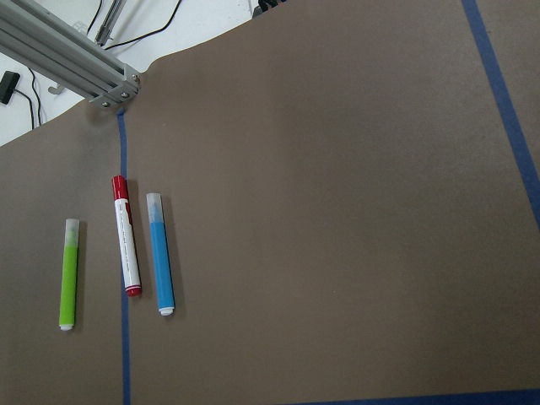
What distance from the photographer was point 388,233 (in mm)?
319

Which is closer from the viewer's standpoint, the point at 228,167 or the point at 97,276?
the point at 228,167

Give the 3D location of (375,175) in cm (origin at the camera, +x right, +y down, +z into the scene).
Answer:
(9.0, -2.2, 33.5)

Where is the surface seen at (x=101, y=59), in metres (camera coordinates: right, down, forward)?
(-0.198, -0.166, 0.456)

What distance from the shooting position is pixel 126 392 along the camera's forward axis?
1.308ft

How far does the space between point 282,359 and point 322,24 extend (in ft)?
1.070

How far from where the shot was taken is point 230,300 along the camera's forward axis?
37.0 centimetres

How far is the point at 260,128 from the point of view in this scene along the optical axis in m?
0.402

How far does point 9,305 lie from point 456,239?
55.1 cm

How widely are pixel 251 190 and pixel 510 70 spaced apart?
0.242 metres

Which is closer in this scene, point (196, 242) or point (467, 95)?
point (467, 95)

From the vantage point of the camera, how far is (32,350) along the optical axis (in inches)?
18.83

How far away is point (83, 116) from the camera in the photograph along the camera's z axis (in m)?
0.542

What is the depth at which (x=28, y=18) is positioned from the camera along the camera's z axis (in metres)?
0.374

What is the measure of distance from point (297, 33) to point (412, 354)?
324mm

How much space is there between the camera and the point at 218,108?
43.4 cm

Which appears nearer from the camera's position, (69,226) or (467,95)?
(467,95)

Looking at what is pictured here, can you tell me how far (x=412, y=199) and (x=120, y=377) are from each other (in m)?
0.342

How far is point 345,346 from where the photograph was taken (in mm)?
313

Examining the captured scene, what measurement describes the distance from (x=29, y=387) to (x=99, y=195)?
245 mm

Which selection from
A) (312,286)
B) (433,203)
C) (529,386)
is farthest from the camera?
(312,286)

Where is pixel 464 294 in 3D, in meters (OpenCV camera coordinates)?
(0.142, 0.068, 0.284)

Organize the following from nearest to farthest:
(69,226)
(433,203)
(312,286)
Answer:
(433,203), (312,286), (69,226)
